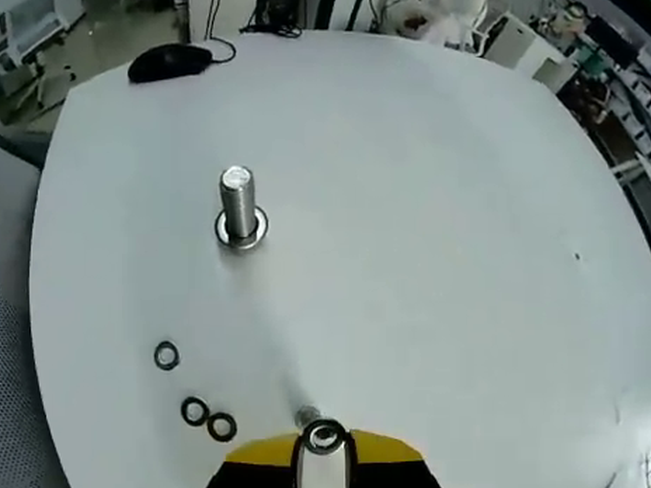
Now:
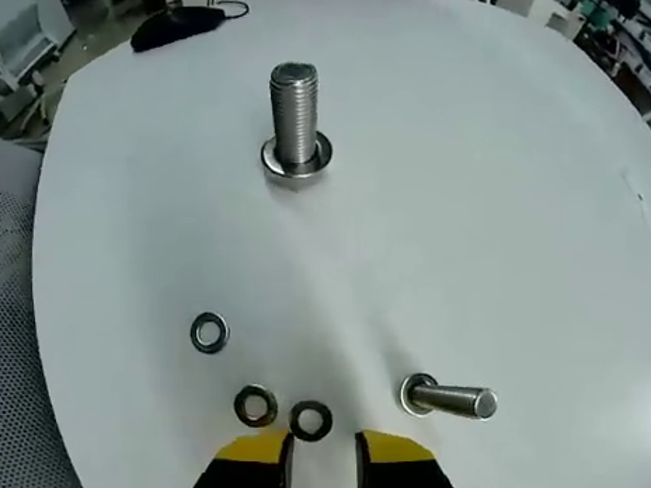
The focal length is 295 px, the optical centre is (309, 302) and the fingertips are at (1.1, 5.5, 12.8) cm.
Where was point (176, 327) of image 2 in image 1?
[141, 350]
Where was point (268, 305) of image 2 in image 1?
[210, 339]
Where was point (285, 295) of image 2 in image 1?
[223, 334]
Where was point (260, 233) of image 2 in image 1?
[208, 286]
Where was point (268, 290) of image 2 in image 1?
[211, 329]
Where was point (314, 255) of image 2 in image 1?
[248, 307]
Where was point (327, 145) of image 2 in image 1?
[267, 220]
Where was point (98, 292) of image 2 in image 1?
[83, 316]
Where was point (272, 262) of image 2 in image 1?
[216, 309]
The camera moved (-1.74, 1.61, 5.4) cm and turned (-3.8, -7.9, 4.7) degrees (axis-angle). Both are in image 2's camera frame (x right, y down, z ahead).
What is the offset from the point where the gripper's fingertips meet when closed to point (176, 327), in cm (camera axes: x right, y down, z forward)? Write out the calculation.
Same point in image 1: (141, 350)
Lens distortion: too large to triangulate
Depth by eye ≈ 13.9 cm
Right of the camera ≈ -6.8 cm
Down from the camera ≈ 1.3 cm
Offset = (right, down, depth) - fingertips = (-6.8, 1.3, 13.9) - (1.1, 5.5, 12.8) = (-7.9, -4.2, 1.1) cm
Between the fingers? no
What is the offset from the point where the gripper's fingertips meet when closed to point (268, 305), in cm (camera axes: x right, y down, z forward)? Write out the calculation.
Same point in image 1: (210, 339)
Lens distortion: too large to triangulate
Depth by eye ≈ 14.2 cm
Right of the camera = (x - centre x) × depth / focal length = (268 - 309) × 14.2 / 295 = -2.0 cm
Down from the camera = (y - centre y) × depth / focal length = (305 - 302) × 14.2 / 295 = 0.1 cm
Offset = (right, down, depth) - fingertips = (-2.0, 0.1, 14.2) - (1.1, 5.5, 12.8) = (-3.1, -5.4, 1.4) cm
Between the fingers? no
